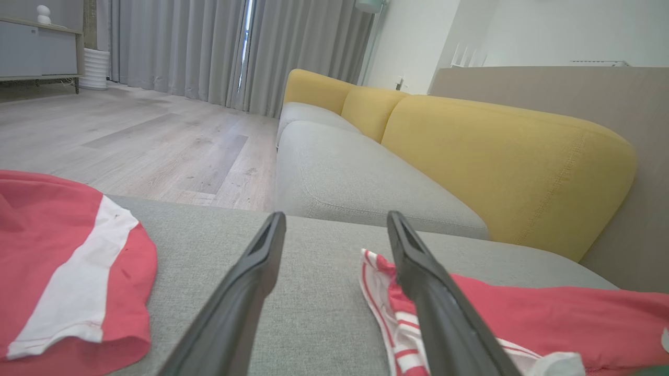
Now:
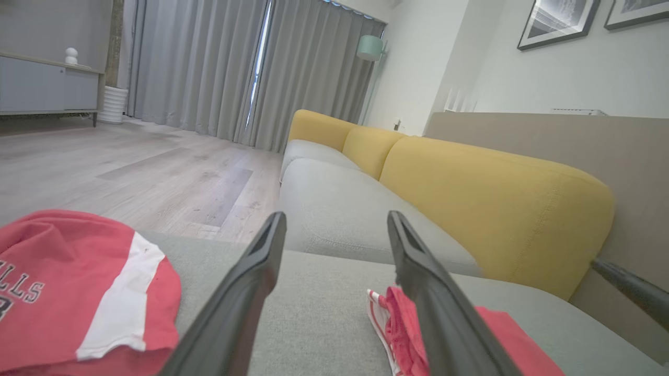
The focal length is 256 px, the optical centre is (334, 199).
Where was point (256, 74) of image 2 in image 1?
[246, 31]
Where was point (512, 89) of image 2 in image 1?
[526, 40]
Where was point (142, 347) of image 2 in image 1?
[97, 337]
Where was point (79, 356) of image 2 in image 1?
[11, 352]
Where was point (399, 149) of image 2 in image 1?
[402, 109]
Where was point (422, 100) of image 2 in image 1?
[426, 55]
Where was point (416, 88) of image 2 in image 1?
[421, 42]
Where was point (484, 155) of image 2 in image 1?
[497, 111]
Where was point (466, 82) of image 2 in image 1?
[476, 33]
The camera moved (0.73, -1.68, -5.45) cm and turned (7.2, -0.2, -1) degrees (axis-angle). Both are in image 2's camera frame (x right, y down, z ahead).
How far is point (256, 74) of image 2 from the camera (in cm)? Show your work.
Same point in image 1: (246, 31)
Lens distortion: small
With the camera's turn undone = (246, 31) rotated by (-7.2, 0.2, 1) degrees = (256, 73)
Disparity in y = 73 - 74 = -1 px, too small to triangulate
Depth ≈ 323.1 cm
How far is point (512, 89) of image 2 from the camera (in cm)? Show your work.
Same point in image 1: (526, 40)
Lens distortion: too large to triangulate
Depth ≈ 153.4 cm
